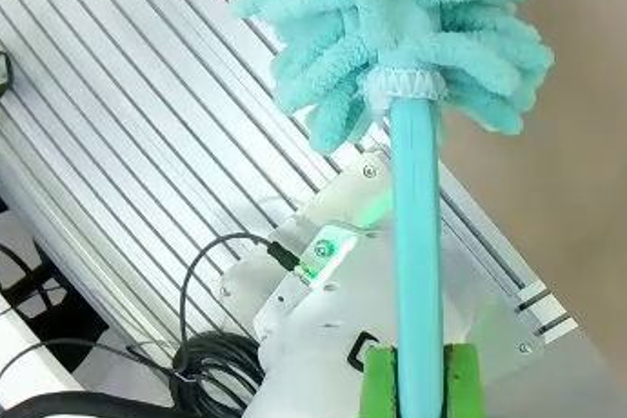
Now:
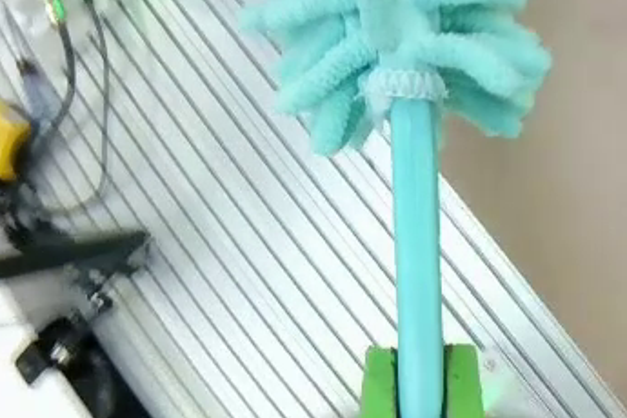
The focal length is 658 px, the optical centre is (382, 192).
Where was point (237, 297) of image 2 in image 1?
[97, 111]
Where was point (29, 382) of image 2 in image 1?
out of view
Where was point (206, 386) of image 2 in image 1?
[83, 212]
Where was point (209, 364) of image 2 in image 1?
[82, 187]
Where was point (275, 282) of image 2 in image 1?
[131, 90]
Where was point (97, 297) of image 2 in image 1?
out of view
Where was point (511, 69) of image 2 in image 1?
moved
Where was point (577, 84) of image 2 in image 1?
out of view
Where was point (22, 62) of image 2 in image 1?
out of view
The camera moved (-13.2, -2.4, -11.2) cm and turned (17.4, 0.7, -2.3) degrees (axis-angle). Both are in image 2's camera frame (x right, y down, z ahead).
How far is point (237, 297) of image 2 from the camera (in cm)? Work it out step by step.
In image 1: (97, 111)
Lens distortion: too large to triangulate
Depth by eye ~ 72.8 cm
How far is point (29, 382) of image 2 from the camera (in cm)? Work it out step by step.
In image 1: out of view, so can't triangulate
Depth by eye ~ 69.5 cm
